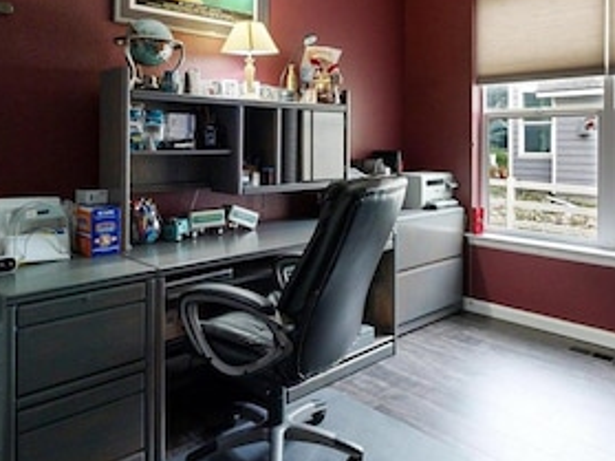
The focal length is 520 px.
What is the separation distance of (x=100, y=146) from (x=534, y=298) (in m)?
2.86

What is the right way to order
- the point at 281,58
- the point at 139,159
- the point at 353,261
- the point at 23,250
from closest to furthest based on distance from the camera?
the point at 353,261 < the point at 23,250 < the point at 139,159 < the point at 281,58

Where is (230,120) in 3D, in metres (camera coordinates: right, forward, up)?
(-0.40, 2.77, 0.60)

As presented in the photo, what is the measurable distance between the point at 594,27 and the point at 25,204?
3350 millimetres

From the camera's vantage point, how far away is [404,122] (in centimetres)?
419

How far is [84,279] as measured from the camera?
6.19 feet

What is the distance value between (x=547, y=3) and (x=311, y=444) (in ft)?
10.2

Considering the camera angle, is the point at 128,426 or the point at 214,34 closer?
the point at 128,426

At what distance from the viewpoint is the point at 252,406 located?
2.40 m

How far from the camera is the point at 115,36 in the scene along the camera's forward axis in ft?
8.52

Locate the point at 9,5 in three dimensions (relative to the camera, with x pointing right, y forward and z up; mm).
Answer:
(-1274, 2260, 978)

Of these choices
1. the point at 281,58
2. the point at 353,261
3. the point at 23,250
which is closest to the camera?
the point at 353,261

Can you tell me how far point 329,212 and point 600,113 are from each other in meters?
2.53

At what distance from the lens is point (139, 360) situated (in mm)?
2002

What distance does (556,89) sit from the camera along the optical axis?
346cm

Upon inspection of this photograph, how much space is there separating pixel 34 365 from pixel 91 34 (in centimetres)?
159

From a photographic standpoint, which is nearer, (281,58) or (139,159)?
(139,159)

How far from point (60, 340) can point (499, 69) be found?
10.7ft

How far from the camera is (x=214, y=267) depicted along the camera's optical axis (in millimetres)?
2282

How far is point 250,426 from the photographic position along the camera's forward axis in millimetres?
2058

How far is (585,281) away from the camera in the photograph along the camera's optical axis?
10.6 feet

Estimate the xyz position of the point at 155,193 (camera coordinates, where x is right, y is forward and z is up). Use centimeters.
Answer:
(-78, 275, 21)

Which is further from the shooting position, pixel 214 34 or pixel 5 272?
pixel 214 34
